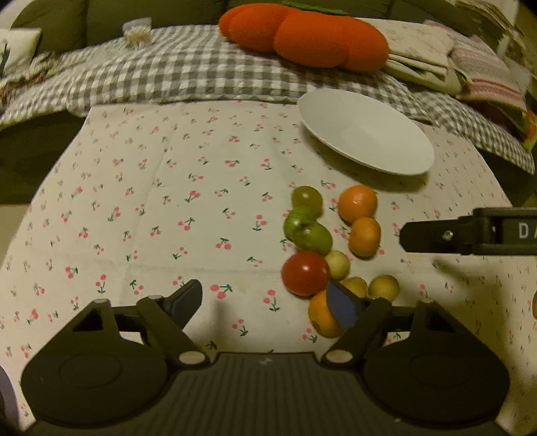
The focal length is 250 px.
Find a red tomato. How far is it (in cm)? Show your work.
Pixel: (306, 271)
Edges: (281, 273), (329, 273)
Apparent size = 329 - 281 = 48 px
True size ≈ 3.6 cm
Depth = focal length * true size / apparent size = 250 * 3.6 / 48 = 18.8 cm
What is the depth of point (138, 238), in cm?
21.6
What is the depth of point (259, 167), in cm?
28.3
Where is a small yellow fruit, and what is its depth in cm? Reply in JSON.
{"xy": [338, 262], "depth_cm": 19.6}
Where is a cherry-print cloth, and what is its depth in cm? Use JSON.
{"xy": [159, 197], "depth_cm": 24.8}
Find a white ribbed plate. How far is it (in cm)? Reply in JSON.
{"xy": [360, 127], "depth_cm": 36.2}
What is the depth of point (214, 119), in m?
0.347
